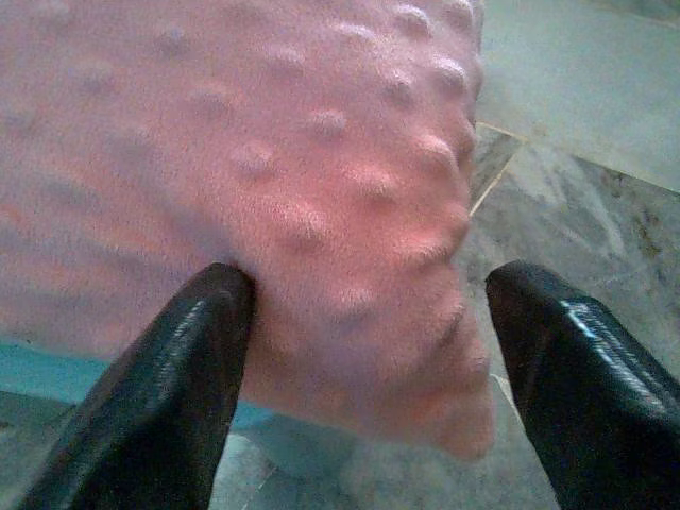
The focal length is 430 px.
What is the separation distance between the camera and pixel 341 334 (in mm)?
93

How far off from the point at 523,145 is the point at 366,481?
48.0cm

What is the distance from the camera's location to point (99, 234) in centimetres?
9.9

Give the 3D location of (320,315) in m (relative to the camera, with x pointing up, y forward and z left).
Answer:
(-0.014, 0.093, 0.005)

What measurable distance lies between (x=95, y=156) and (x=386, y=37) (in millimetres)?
80

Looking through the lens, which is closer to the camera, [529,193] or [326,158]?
[326,158]

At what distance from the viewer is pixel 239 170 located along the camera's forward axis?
9.9 centimetres

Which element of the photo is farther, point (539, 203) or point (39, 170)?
point (539, 203)

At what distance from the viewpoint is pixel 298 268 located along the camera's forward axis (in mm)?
93

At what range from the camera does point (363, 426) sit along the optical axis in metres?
0.10

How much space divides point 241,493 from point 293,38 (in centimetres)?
42.7

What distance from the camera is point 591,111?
63.7cm

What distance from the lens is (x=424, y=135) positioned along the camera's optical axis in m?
0.11

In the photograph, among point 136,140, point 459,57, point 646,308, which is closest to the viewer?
point 136,140

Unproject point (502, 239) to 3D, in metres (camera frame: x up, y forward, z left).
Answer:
(0.016, 0.546, -0.203)

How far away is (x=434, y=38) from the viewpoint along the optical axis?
123 millimetres

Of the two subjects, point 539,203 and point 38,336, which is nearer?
point 38,336

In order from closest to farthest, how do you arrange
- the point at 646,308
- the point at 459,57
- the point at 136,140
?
the point at 136,140, the point at 459,57, the point at 646,308

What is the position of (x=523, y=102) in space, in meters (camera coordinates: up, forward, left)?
(0.223, 0.641, -0.270)

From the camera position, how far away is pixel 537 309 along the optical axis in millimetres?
79

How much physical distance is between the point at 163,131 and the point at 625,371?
0.10 meters

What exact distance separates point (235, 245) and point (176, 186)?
2.0 cm

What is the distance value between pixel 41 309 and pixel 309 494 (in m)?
0.39
